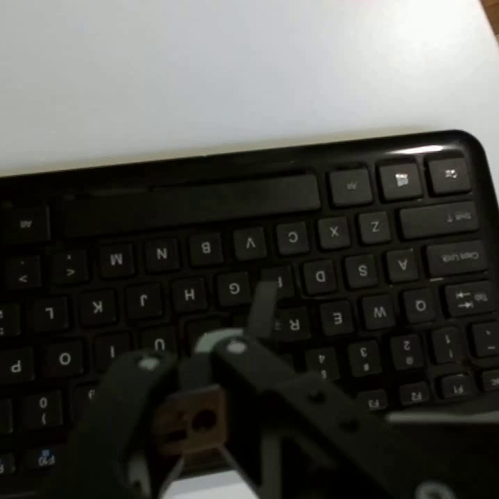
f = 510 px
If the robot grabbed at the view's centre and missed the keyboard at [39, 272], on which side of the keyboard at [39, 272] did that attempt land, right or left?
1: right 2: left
1: right
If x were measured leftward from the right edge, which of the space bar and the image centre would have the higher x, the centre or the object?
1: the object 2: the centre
1: the object
